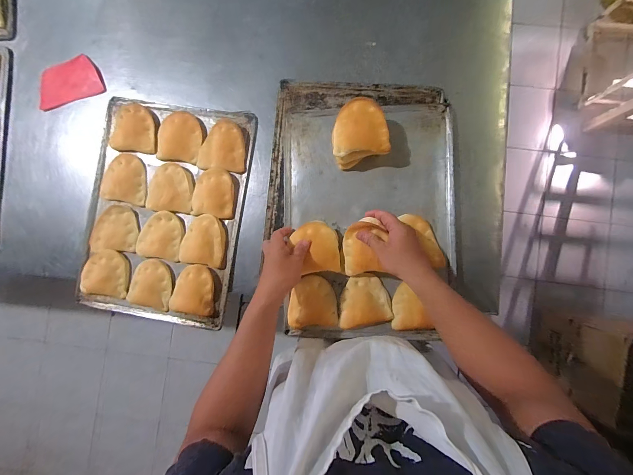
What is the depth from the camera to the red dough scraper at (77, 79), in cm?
63.0
